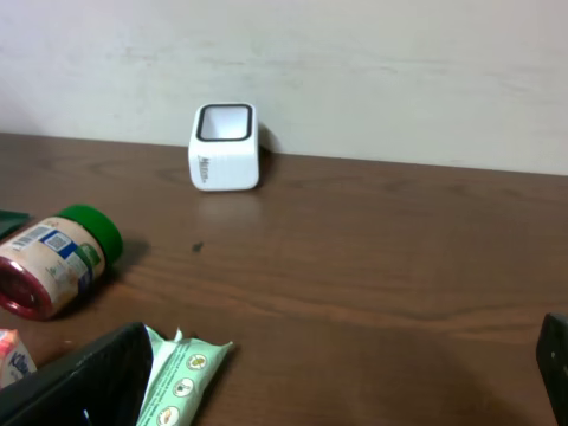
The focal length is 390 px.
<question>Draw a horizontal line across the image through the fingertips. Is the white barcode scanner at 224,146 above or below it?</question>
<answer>above</answer>
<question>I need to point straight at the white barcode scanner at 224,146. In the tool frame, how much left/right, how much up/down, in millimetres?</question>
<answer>147 mm to the left, 56 mm down</answer>
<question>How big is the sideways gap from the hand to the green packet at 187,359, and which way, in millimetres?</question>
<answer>101 mm to the left</answer>
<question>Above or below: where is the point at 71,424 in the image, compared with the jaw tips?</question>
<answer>below</answer>
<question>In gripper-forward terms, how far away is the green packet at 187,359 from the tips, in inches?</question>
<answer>5 in</answer>
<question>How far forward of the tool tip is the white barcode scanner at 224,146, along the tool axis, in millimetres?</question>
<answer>405 mm</answer>
